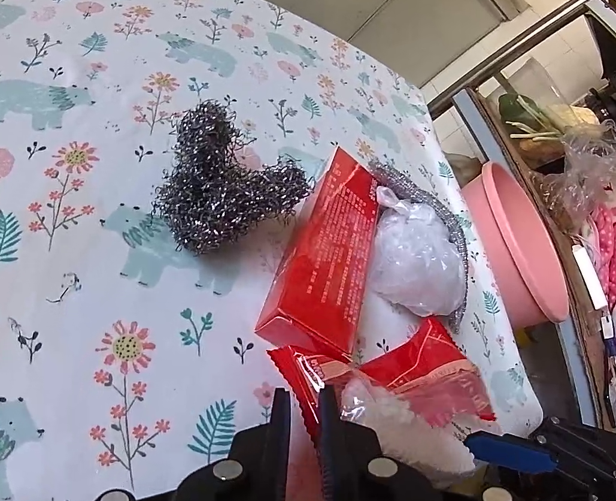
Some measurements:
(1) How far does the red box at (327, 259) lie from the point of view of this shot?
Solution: 0.172m.
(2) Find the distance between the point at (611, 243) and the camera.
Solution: 0.619m.
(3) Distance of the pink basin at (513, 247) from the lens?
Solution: 0.339m.
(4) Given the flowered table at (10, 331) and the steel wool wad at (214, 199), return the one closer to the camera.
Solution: The flowered table.
